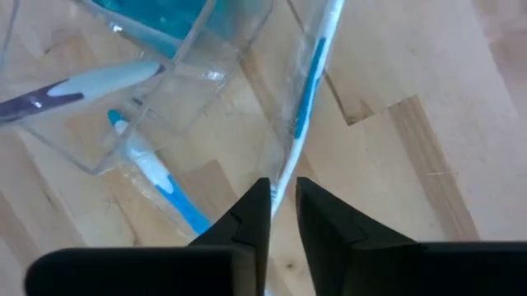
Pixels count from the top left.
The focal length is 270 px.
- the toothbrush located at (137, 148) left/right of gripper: Left.
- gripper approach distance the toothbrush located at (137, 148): 0.082m.
